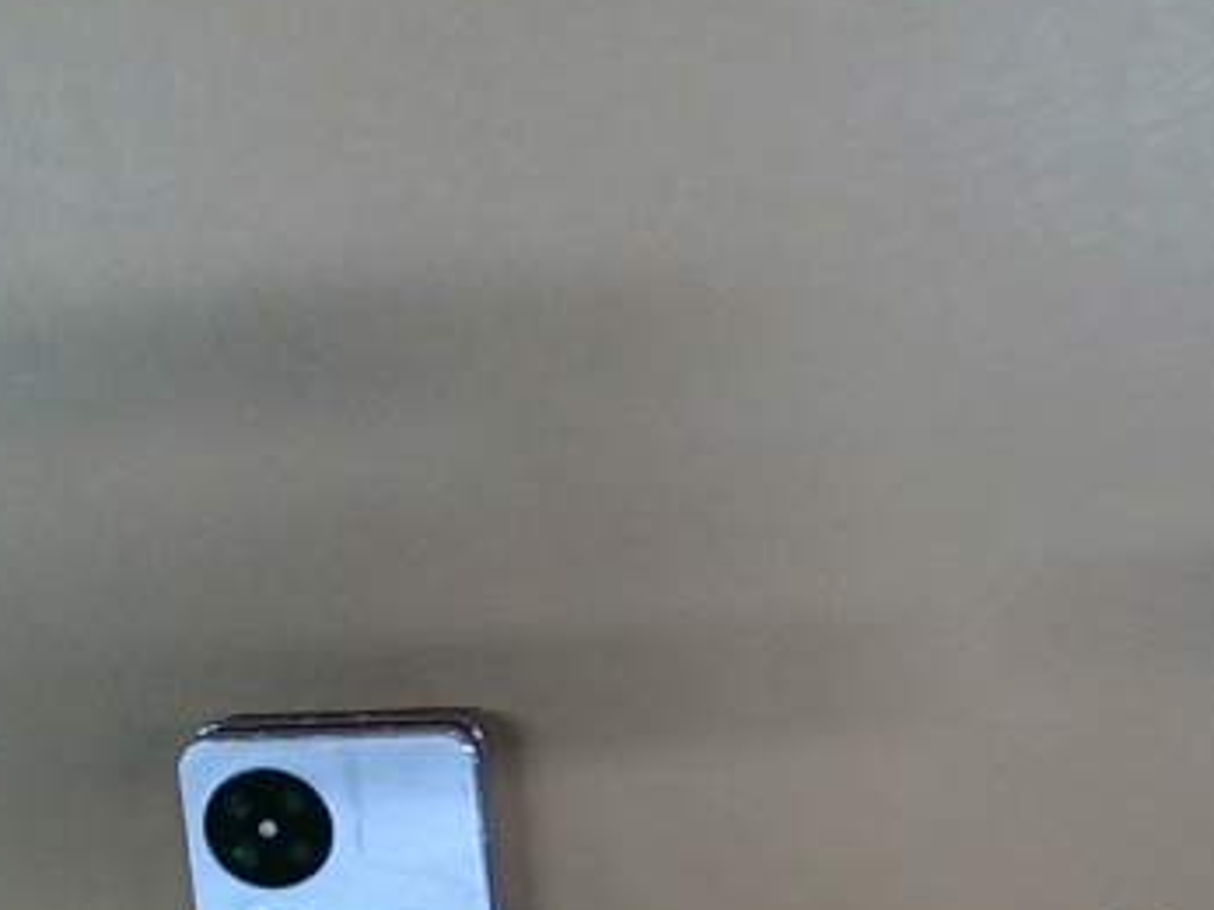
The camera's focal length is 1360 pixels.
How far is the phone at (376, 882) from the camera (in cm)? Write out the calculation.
Actual size ~ 7.3 cm
Edge pixels: (194, 889), (491, 878)
Size in pixels = sqrt((491 - 194)**2 + (889 - 878)**2) = 297 px
Depth = focal length * actual size / size in pixels = 1360 * 7.3 / 297 = 33.4 cm
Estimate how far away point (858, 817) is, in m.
0.349
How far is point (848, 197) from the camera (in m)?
0.319
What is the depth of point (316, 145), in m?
0.316
